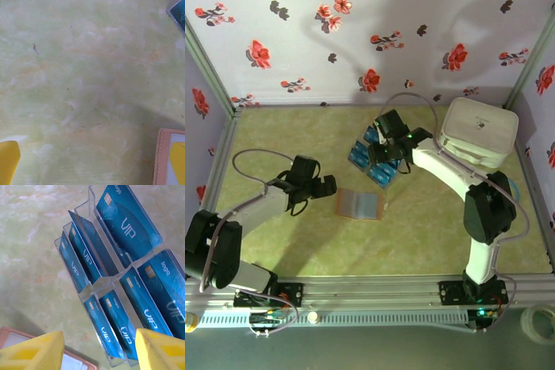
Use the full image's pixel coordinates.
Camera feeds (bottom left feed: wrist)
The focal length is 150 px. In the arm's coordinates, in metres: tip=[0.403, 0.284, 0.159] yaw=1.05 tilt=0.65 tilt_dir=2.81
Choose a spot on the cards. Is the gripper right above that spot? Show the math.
Cards: at (125, 223)
Where the gripper would land: (110, 322)
Error right in the image ≈ 0.023 m
Error up in the image ≈ 0.103 m
Image right, in the arm's axes = (cos(yaw), sin(yaw)) = (cos(1.05), sin(1.05)) = (0.498, 0.867)
Image up, in the arm's axes = (-sin(yaw), cos(yaw)) = (-0.867, 0.498)
Move = error right * image right + error up * image up = 0.023 * (0.498, 0.867) + 0.103 * (-0.867, 0.498) = (-0.078, 0.071) m
New position = tip + move = (0.403, 0.284) + (-0.078, 0.071) = (0.325, 0.355) m
Distance to move = sqrt((-0.078)^2 + 0.071^2) = 0.105 m
Lined up (within 0.02 m)? 0.105 >= 0.02, so no
